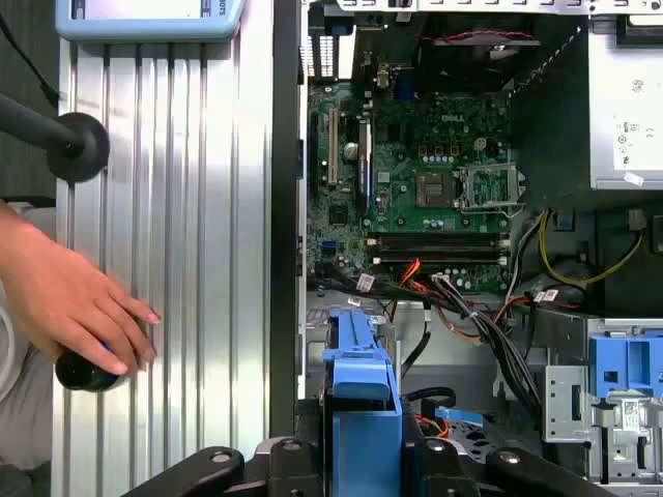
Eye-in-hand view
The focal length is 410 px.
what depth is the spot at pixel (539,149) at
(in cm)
It's roughly 41.7 centimetres from the lens.

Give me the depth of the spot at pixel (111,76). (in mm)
502 millimetres, roughly.

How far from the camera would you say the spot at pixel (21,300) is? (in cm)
Its depth is about 43.4 centimetres.

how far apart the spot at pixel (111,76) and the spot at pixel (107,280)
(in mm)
The distance is about 252 millimetres.

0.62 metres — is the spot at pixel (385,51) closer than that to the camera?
yes

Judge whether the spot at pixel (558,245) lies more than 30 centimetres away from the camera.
yes

